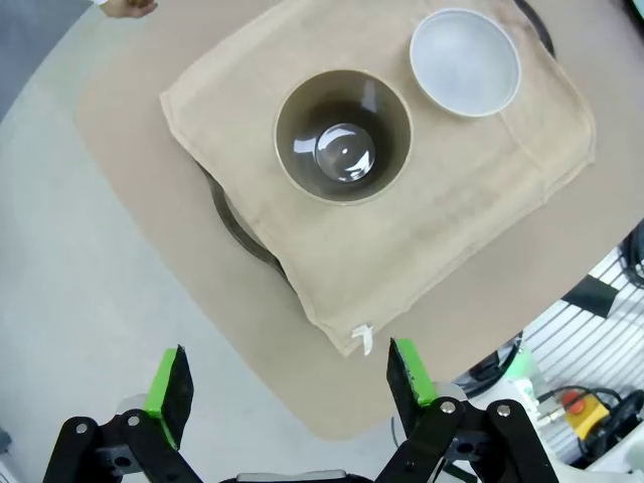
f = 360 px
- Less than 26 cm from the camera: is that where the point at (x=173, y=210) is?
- Nope
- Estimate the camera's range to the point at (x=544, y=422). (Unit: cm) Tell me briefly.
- That's 49.3 cm.
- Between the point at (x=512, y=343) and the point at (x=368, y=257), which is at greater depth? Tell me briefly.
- My answer is the point at (x=512, y=343).
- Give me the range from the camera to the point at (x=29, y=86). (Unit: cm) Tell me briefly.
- The point at (x=29, y=86) sits about 132.2 cm away.
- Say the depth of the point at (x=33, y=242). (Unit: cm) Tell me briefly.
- Estimated at 131.4 cm.
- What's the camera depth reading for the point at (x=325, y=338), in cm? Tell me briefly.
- About 42.2 cm from the camera.
